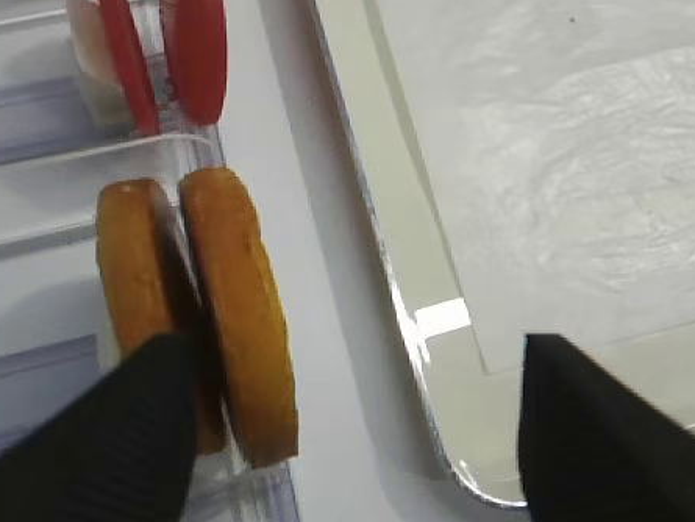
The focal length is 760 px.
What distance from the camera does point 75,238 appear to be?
0.331m

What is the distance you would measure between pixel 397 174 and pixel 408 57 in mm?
62

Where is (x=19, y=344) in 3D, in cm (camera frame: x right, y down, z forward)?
(-13.3, 3.4, 31.7)

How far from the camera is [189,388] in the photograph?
0.118 metres

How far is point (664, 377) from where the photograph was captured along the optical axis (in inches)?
12.76

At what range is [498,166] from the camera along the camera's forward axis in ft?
1.145

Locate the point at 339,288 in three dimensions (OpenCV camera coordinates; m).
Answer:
(-0.003, 0.012, 0.331)

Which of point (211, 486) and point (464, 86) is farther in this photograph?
point (464, 86)

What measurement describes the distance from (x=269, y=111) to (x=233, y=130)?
0.019 metres

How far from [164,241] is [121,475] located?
15.4 centimetres

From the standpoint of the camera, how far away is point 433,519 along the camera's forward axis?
1.002 feet

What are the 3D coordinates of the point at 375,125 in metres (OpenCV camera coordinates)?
(0.013, -0.063, 0.352)

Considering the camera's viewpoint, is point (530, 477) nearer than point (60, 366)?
Yes

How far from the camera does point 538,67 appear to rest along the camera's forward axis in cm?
36.5

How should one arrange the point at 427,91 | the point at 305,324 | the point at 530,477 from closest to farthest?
the point at 530,477 → the point at 305,324 → the point at 427,91

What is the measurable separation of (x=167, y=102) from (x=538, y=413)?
10.91 inches

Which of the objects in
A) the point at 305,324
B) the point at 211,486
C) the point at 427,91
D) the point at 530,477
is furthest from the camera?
the point at 427,91

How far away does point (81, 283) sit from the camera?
0.325m

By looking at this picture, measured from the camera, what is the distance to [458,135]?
35.2 centimetres

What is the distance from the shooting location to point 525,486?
0.119 m

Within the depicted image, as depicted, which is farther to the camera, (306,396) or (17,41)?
(17,41)

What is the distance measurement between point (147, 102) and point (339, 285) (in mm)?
110

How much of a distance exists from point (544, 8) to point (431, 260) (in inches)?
5.75
